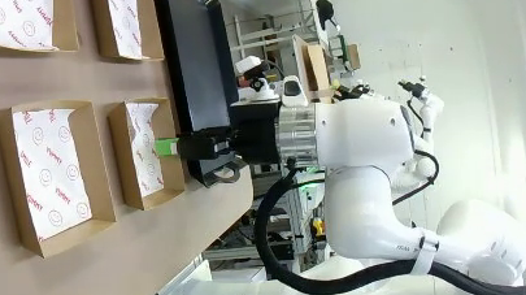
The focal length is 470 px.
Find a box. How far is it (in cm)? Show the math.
Location: (81, 121)
Opposite edges: (42, 102), (71, 246)
Size in pixels = √((71 − 42)² + (246 − 102)²) = 147 px
Physical size ≈ 15.5 cm
Distance from the camera = focal length × physical size ÷ size in pixels = 470 × 15.5 ÷ 147 = 49.6 cm
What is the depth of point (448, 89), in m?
4.189
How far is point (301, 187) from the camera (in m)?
2.451
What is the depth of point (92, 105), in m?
0.508
